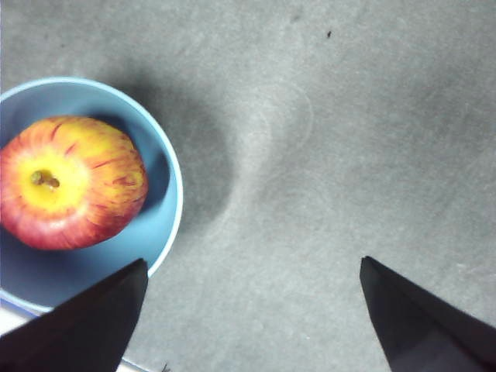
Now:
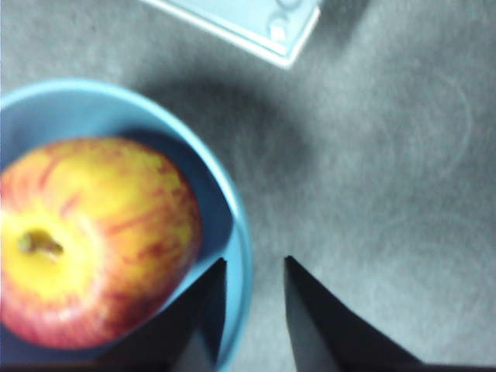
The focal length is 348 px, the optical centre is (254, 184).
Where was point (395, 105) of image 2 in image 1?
[270, 104]
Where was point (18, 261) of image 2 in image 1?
[30, 189]
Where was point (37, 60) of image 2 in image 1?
[15, 66]
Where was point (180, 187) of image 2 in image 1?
[134, 150]
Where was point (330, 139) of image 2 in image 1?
[232, 125]
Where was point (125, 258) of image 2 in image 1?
[104, 182]
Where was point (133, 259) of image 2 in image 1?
[110, 183]
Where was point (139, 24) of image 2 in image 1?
[98, 45]
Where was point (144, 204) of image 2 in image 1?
[115, 152]
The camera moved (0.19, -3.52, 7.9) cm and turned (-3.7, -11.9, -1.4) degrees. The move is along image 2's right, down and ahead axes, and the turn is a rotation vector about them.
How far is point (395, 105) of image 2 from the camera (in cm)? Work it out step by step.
Match in image 1: (270, 104)
Lens distortion: small
With the camera's turn undone = (270, 104) rotated by (3.7, 11.9, 1.4) degrees = (348, 78)
Shift in x = 348 − 395 = -47 px
Pixels from centre = 348 − 254 = 94 px
Depth = (focal length × move right − pixels from centre × move ahead) / shift = (348 × 0.19 − 94 × 7.9) / (-47) = (66.12 − 742.6) / (-47) = -676.48 / (-47) = 14.4 cm
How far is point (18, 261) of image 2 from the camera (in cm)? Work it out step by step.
Match in image 1: (30, 189)
Lens distortion: small
With the camera's turn undone = (30, 189) rotated by (3.7, 11.9, 1.4) degrees = (121, 163)
Shift in x = 121 − 18 = 103 px
Pixels from centre = 121 − 254 = -133 px
Depth = (focal length × move right − pixels from centre × move ahead) / shift = (348 × 0.19 − (-133) × 7.9) / 103 = (66.12 − (-1050.7)) / 103 = 1116.82 / 103 = 10.8 cm
